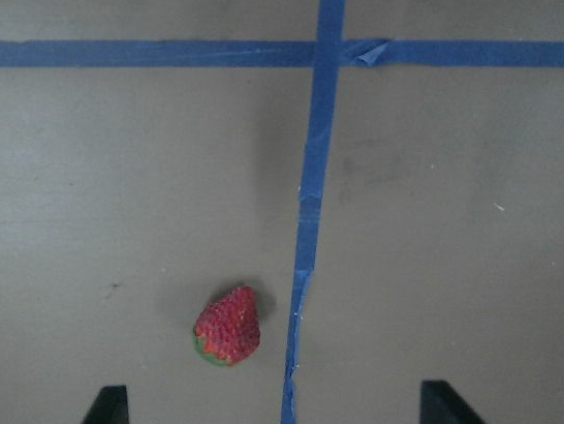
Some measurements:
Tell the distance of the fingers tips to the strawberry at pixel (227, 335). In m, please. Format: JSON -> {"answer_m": 0.059}
